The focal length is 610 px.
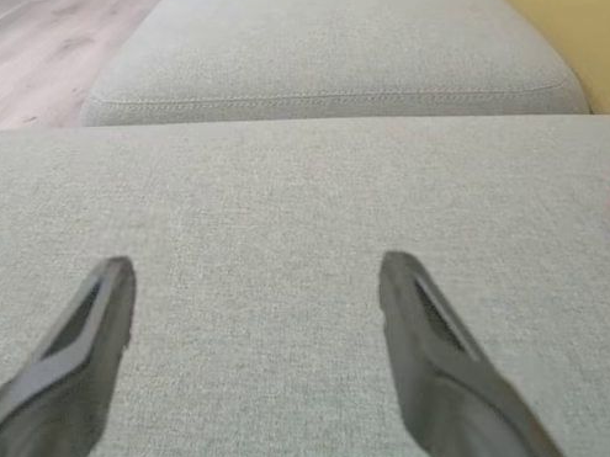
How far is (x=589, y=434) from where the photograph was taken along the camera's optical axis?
0.731 feet

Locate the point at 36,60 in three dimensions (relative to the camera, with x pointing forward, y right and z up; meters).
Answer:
(1.859, -0.857, 0.536)

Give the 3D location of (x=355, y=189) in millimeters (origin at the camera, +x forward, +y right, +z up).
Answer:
(358, 29, 23)

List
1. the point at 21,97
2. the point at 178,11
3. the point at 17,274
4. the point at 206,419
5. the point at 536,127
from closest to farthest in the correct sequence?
the point at 206,419
the point at 17,274
the point at 536,127
the point at 178,11
the point at 21,97

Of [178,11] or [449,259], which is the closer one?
[449,259]

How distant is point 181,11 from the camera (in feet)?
2.70

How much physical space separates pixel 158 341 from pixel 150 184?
0.14 meters

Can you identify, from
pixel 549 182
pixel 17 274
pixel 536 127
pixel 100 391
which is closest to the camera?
pixel 100 391

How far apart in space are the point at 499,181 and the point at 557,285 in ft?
0.32

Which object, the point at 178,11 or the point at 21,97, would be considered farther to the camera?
the point at 21,97

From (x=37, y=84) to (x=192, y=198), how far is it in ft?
5.11

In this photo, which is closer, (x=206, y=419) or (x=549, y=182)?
(x=206, y=419)

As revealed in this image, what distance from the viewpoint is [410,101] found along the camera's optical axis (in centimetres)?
61.8

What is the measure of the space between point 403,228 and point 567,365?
0.348ft

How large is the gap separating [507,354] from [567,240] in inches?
3.65

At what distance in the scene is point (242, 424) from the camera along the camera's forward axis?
22.2 cm

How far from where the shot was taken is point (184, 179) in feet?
1.22

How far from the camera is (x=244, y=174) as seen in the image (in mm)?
376

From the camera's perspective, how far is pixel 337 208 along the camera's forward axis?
1.108 feet

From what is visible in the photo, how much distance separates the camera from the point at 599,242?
31.4 cm

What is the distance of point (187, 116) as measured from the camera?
2.050 ft

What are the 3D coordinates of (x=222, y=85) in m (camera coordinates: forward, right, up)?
(0.631, -0.087, 0.150)

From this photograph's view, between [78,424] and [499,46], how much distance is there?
0.68 metres
